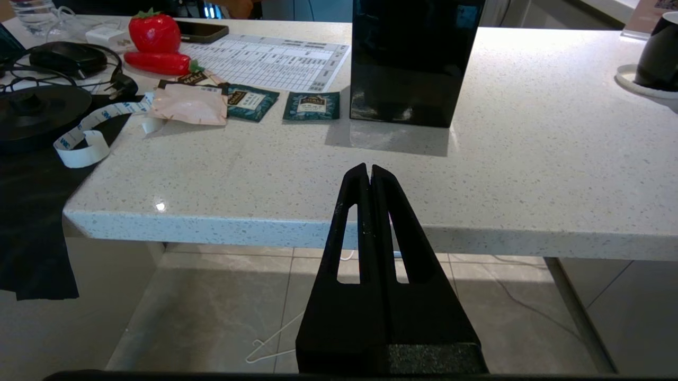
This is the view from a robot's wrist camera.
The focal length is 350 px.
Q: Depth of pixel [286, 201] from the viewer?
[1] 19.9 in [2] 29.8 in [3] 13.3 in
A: 3
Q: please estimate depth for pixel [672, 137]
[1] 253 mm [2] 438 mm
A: 2
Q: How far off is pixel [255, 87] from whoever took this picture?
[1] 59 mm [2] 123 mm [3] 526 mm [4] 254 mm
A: 3
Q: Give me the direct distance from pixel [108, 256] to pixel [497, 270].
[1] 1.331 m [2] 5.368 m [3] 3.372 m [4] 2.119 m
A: 1
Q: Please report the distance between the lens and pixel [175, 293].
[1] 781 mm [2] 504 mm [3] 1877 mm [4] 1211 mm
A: 4
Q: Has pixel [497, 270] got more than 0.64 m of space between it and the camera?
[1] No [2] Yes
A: 2
